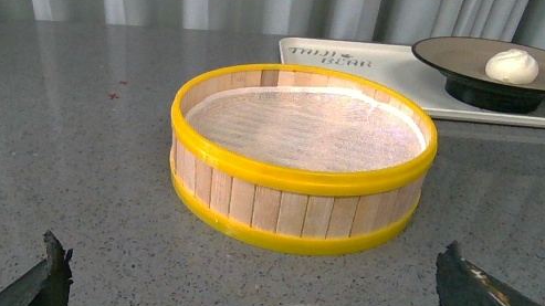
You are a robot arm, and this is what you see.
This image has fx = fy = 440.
[INFO] tool tip to the basket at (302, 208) along axis: 6.5 inches
[INFO] the basket sideways correction: 2.1 inches to the right
